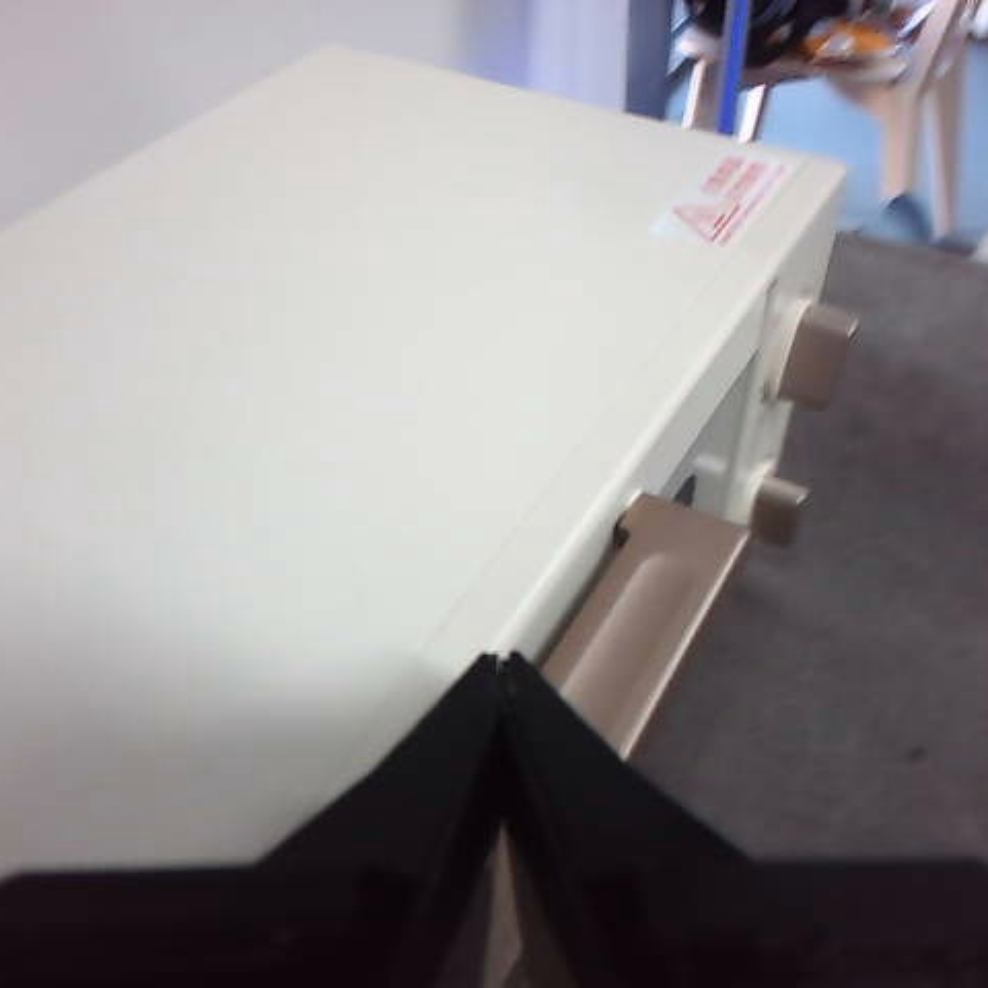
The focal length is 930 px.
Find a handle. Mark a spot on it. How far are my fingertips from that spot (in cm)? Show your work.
Where the fingertips would meet: at (506, 719), depth ~ 12.3 cm
Handle: at (614, 659), depth ~ 18.9 cm
Ahead = object depth - fingertip depth = 18.9 - 12.3 = 6.6 cm
Right of the fingertips ~ 2.2 cm
Down from the fingertips ~ 0.4 cm
Distance = sqrt(ahead**2 + right**2 + down**2) = sqrt(6.6**2 + 2.2**2 + 0.4**2) = 7.0 cm
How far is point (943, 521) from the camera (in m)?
0.452
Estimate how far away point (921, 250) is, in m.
0.608
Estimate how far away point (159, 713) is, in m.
0.165
